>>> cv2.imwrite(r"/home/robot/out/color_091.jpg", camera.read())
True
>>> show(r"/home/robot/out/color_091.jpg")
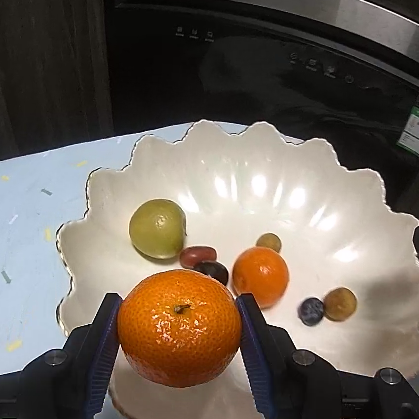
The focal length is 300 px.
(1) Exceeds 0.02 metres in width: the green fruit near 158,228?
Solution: Yes.
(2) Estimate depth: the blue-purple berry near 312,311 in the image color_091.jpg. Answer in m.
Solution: 0.207 metres.
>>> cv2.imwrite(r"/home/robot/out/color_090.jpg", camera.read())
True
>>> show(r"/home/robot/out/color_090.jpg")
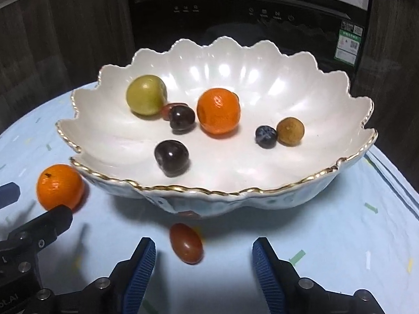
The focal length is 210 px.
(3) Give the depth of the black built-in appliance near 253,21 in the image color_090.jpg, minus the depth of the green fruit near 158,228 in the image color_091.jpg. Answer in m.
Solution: 0.110 metres.
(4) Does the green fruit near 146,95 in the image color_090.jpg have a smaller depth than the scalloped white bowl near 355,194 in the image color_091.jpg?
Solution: Yes.
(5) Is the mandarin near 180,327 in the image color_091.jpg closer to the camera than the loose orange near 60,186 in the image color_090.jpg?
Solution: Yes.
